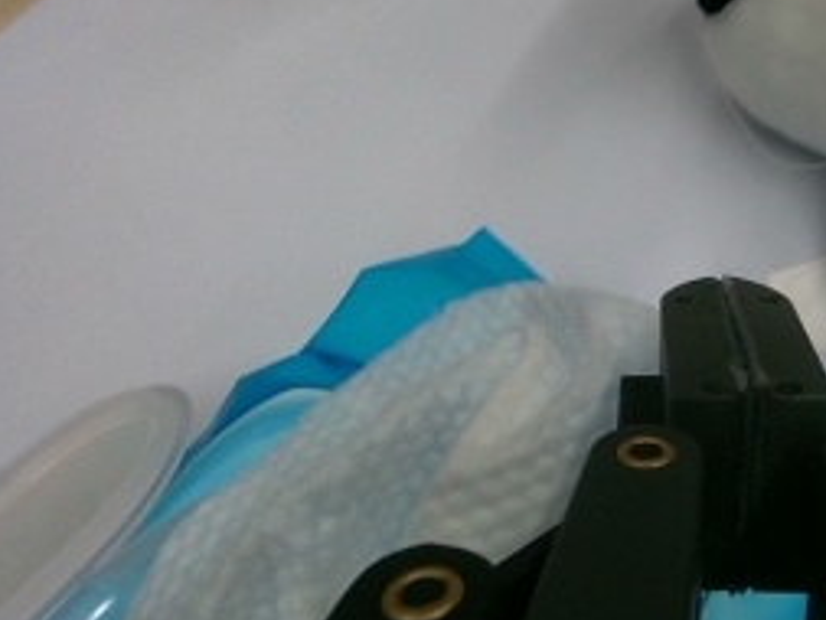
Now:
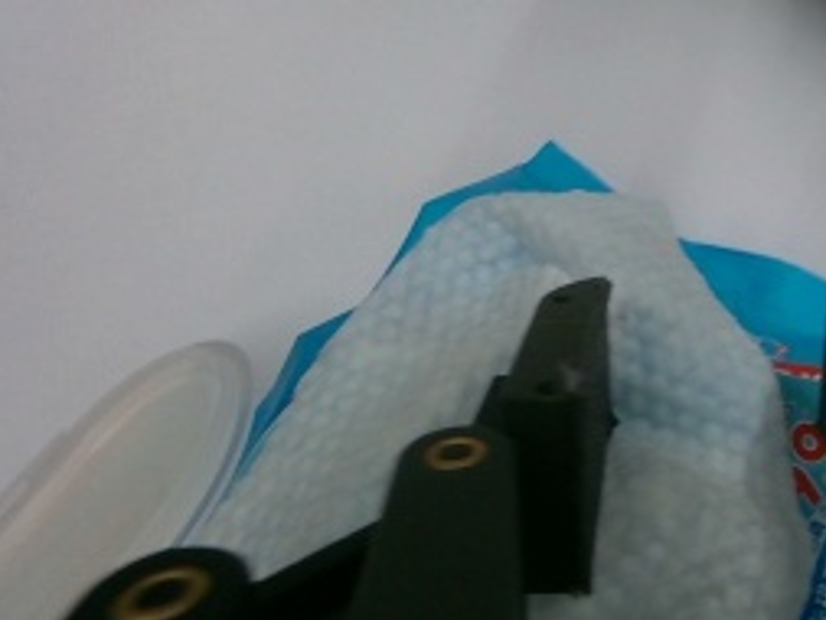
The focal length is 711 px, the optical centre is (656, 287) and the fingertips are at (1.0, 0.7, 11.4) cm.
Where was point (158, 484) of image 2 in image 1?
[87, 509]
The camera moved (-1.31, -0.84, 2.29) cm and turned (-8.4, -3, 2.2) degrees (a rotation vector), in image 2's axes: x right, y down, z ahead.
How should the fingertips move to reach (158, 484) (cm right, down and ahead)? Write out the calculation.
In image 1: (87, 509)
Lens distortion: small
With the camera's turn undone = (87, 509) rotated by (8.4, 3, -2.2) degrees = (170, 412)
Disparity in y = 412 − 484 = -72 px
Pixels from centre = 412 − 287 = 125 px
Depth = (focal length × move down − pixels from centre × move ahead) / disparity = (711 × (-0.84) − 125 × 2.29) / (-72) = (-597.24 − 286.25) / (-72) = -883.49 / (-72) = 12.3 cm
Right of the camera = (x − centre x) × depth / focal length = (158 − 656) × 12.3 / 711 = -8.6 cm
Down from the camera = (y − centre y) × depth / focal length = (484 − 287) × 12.3 / 711 = 3.4 cm
Offset = (right, down, depth) − fingertips = (-8.6, 3.4, 12.3) − (1.0, 0.7, 11.4) = (-9.6, 2.7, 0.9) cm
Would closing now pinch that exact spot? no
